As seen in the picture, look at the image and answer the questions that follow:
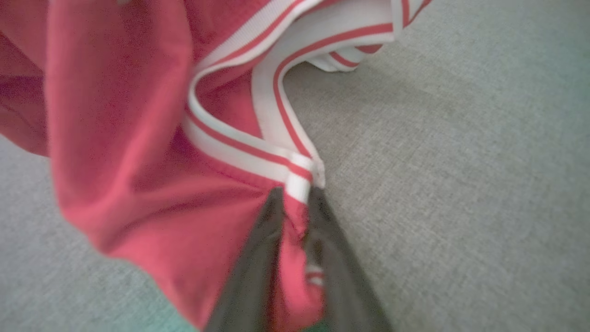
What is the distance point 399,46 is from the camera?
0.499 ft

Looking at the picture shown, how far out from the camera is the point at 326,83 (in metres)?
0.136

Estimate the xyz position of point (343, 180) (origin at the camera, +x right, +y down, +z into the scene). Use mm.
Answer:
(21, 2, 100)

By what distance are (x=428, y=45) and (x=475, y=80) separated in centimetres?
4.2

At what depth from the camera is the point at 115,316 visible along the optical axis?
0.256ft

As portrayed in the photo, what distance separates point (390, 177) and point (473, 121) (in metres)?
0.060

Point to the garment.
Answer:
(138, 138)

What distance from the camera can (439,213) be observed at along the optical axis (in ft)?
0.299

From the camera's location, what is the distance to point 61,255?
93 millimetres

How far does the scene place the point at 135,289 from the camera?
3.26 inches

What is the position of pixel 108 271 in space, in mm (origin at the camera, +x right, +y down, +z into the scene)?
(-75, 39, 87)

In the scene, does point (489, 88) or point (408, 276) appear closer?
point (408, 276)

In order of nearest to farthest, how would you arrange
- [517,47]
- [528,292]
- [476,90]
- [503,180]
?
1. [528,292]
2. [503,180]
3. [476,90]
4. [517,47]

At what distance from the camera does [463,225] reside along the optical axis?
88 mm

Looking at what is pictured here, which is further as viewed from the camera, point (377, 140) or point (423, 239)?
point (377, 140)

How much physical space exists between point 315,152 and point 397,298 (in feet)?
0.211

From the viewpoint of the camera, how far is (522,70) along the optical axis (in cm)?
13.6

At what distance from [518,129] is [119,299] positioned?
7.74 inches
